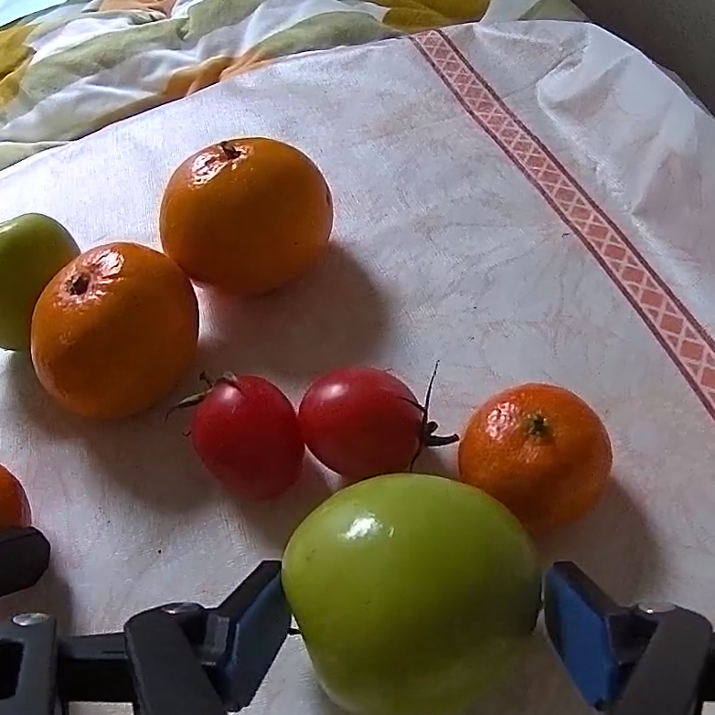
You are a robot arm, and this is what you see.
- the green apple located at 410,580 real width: 4.6 cm
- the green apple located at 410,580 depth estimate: 11.4 cm
